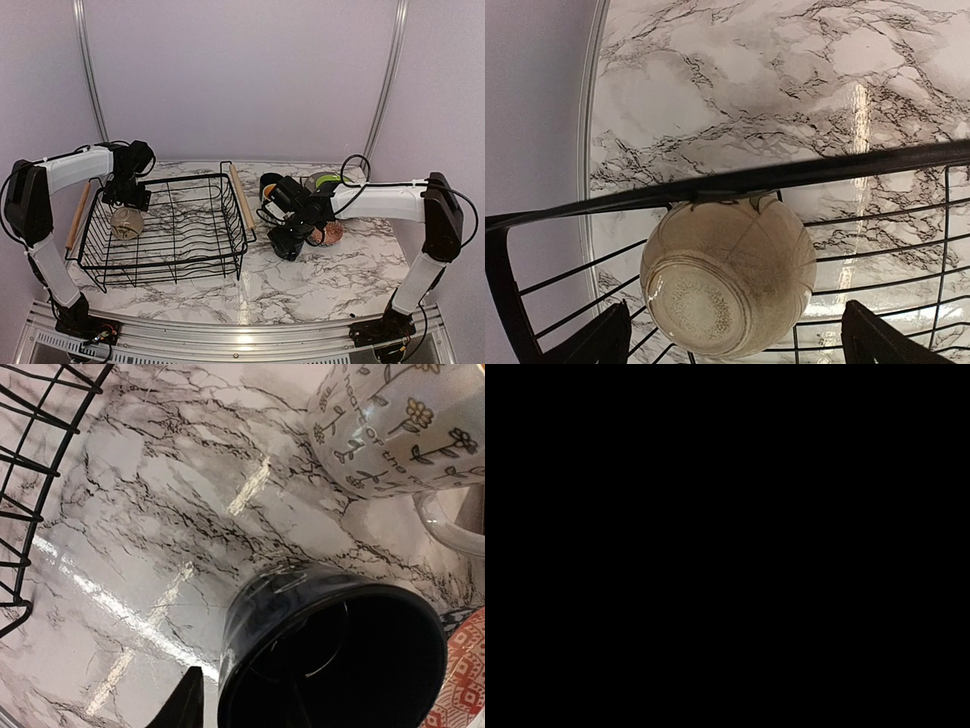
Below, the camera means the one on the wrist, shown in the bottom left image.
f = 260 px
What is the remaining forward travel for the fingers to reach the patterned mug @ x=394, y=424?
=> 2.1 centimetres forward.
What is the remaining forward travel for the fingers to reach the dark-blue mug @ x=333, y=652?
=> 4.2 centimetres forward.
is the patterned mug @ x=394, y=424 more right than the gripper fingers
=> Yes
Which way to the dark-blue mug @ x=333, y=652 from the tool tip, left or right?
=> Right!
